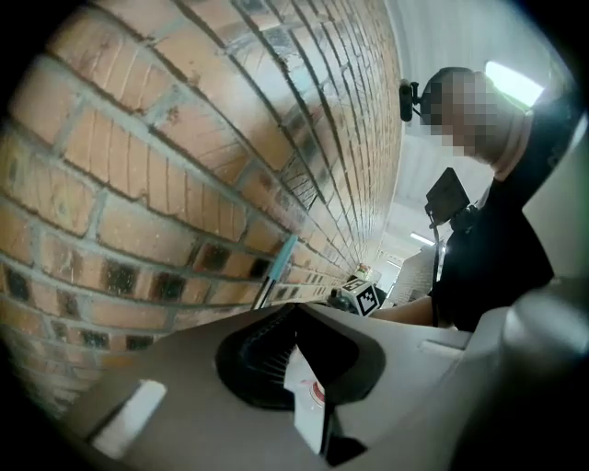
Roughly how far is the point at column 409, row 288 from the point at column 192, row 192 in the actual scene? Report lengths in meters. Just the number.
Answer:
2.13
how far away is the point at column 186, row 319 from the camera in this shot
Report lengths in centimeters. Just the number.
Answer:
17
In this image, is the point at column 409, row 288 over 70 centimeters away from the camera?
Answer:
yes
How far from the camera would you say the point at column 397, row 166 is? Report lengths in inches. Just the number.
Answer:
54
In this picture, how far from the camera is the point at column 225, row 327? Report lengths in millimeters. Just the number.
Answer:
59
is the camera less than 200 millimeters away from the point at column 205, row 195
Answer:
yes
